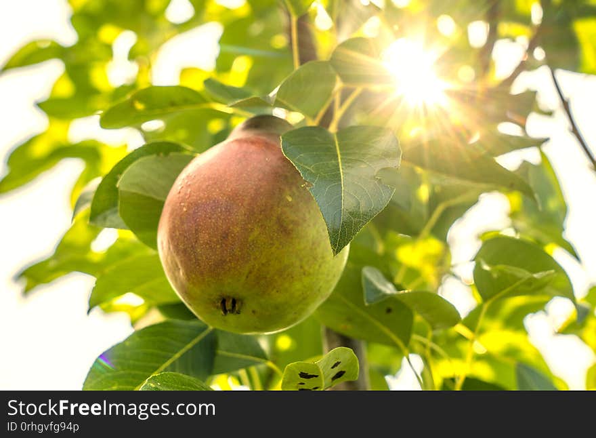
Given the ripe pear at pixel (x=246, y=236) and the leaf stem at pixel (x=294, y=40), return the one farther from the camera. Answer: The leaf stem.
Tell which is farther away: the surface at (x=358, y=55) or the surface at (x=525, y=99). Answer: The surface at (x=525, y=99).
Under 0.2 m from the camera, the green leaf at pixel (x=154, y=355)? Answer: No.
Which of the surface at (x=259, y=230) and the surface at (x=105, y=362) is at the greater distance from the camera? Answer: The surface at (x=105, y=362).
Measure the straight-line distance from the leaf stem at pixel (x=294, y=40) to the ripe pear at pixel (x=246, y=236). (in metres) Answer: About 0.111 m.
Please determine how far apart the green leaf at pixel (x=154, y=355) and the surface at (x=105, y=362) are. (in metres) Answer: About 0.021 m.
